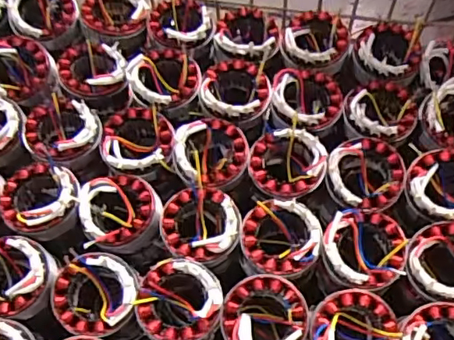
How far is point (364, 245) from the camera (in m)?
0.53
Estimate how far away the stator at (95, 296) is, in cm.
54.6
